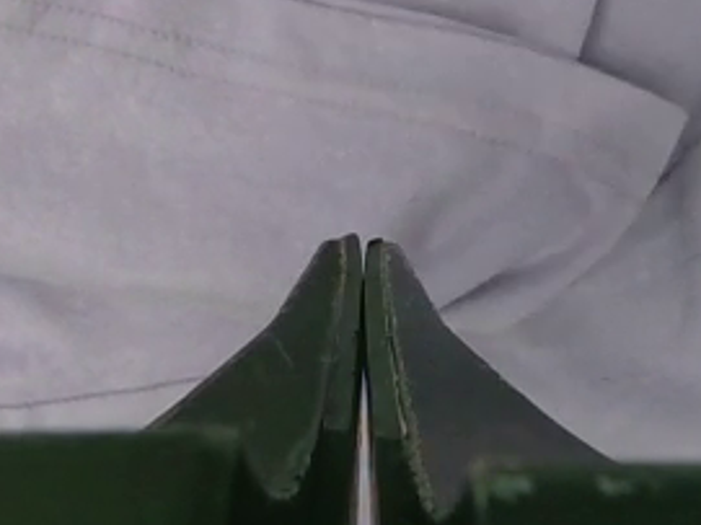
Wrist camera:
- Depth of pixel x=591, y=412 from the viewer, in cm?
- About 22.3 cm from the camera.
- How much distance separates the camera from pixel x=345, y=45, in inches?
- The camera is 8.4 in from pixel x=345, y=45.
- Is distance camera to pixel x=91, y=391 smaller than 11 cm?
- No.
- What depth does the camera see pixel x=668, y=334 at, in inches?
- I'd estimate 8.5 in.
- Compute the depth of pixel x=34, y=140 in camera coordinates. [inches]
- About 8.8 in from the camera.
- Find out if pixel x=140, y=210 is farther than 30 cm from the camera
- No.
